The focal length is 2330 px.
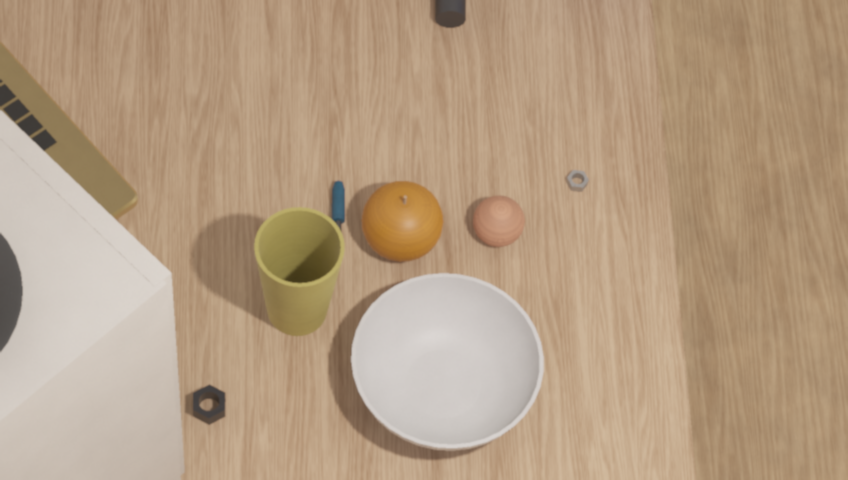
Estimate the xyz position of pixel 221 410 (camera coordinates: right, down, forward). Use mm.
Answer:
(-160, 134, 1836)

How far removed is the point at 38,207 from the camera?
1541 millimetres

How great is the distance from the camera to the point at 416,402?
186.1 cm

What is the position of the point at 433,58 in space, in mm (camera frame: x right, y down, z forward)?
(8, -157, 2019)

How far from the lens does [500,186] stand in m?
1.964

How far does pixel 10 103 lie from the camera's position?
77.04 inches

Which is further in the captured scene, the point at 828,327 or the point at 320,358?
the point at 828,327

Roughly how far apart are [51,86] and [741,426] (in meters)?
0.981

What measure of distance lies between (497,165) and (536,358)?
206mm

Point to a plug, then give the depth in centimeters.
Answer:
(338,203), 193.3 centimeters

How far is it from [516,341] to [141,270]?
434 millimetres

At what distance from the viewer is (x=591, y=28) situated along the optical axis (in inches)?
80.50

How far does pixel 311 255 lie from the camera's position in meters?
1.865

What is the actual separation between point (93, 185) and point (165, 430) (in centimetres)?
29.3

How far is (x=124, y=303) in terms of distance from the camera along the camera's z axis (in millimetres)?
1512

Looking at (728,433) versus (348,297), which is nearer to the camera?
(348,297)

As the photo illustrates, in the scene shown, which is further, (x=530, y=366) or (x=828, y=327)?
(x=828, y=327)

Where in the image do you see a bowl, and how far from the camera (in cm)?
(447, 361), 187.9 cm

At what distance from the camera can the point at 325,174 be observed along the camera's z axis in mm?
1958
